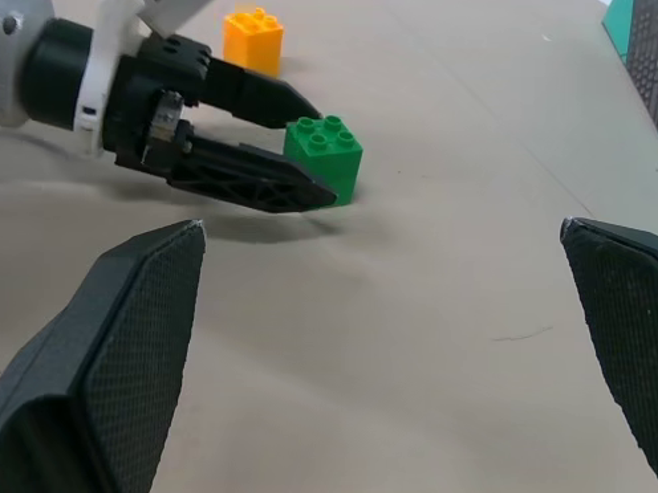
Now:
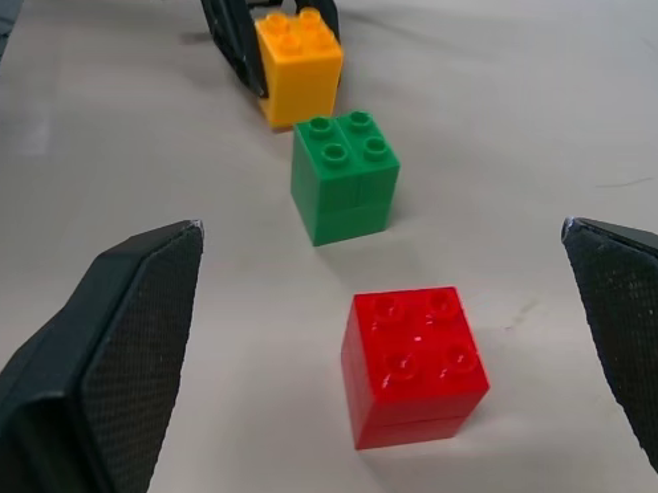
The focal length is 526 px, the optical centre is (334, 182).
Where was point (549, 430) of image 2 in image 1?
out of view
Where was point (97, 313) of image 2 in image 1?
on the gripper
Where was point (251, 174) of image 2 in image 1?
hidden
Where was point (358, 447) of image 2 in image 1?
out of view
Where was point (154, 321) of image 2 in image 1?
on the gripper
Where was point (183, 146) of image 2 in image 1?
hidden
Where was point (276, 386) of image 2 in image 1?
out of view
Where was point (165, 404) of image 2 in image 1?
on the gripper
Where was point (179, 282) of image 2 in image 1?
on the gripper
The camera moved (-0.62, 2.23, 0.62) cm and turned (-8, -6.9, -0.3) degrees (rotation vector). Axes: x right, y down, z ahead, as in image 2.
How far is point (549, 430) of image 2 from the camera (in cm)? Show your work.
In image 1: out of view, so can't triangulate
Estimated depth ≈ 15.1 cm
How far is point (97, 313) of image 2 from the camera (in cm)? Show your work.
In image 1: it moves with the camera, so can't triangulate
Estimated depth ≈ 6.4 cm
